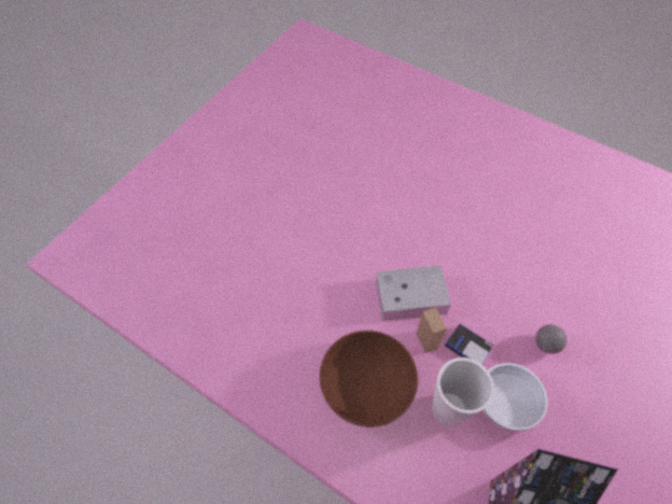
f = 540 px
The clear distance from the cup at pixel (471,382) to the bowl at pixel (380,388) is 2.3 centimetres.
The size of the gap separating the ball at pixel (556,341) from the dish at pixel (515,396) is 4.4 centimetres.
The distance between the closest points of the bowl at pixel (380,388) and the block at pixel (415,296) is 4.0 centimetres.
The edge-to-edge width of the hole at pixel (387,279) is 1.4 centimetres.
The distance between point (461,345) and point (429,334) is 6.8 centimetres.
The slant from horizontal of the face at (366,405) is 5°.
